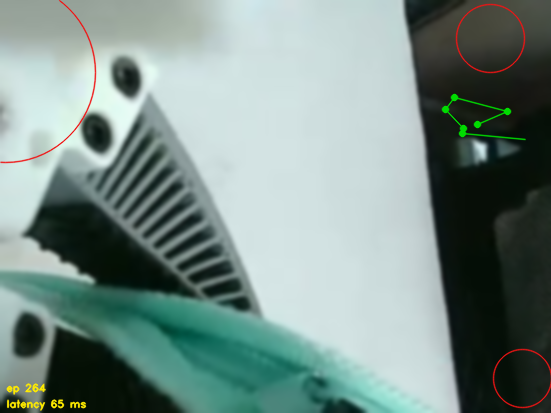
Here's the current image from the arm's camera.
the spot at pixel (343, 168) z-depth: 18.5 inches
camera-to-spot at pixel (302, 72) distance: 18.0 inches
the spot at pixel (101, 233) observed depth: 5.8 inches
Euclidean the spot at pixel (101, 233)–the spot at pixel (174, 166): 0.7 inches
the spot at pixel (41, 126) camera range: 4.9 inches
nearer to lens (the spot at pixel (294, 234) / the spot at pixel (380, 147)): the spot at pixel (294, 234)
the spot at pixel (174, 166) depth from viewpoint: 6.0 inches
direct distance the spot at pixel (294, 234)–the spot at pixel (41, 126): 12.3 inches
